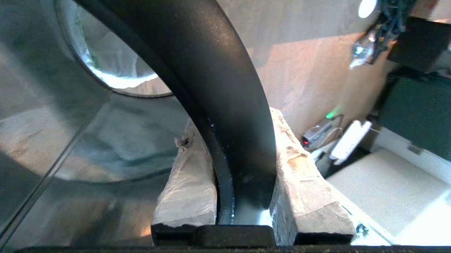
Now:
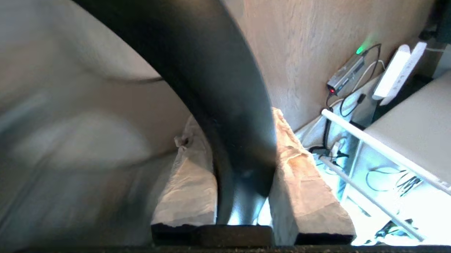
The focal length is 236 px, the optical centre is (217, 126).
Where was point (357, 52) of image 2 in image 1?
[327, 117]
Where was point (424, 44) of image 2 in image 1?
[370, 123]
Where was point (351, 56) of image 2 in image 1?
[324, 118]
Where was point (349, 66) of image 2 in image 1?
[321, 126]
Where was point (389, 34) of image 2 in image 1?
[349, 110]
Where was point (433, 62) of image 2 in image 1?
[372, 140]
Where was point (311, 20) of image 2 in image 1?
[306, 83]
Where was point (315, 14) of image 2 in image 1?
[309, 80]
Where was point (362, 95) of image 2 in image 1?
[323, 152]
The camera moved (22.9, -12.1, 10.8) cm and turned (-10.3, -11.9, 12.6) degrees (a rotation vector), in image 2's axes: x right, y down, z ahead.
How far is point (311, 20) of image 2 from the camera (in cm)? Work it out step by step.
In image 1: (306, 83)
Lens distortion: small
Corrected for the turn = (306, 83) rotated by (10.3, 11.9, -12.6) degrees = (356, 2)
Shift in x = 356 − 311 = 45 px
Pixels from centre = 356 − 217 = 139 px
Depth = (focal length × move right − pixels from centre × move ahead) ÷ shift = (236 × 22.9 − 139 × 10.8) ÷ 45 = (5404.4 − 1501.2) ÷ 45 = 3903.2 ÷ 45 = 86.7 cm
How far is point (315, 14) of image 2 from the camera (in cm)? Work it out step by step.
In image 1: (309, 80)
Lens distortion: small
Corrected for the turn = (309, 80) rotated by (10.3, 11.9, -12.6) degrees = (359, -3)
Shift in x = 359 − 315 = 44 px
Pixels from centre = 359 − 217 = 142 px
Depth = (focal length × move right − pixels from centre × move ahead) ÷ shift = (236 × 22.9 − 142 × 10.8) ÷ 44 = (5404.4 − 1533.6) ÷ 44 = 3870.8 ÷ 44 = 88.0 cm
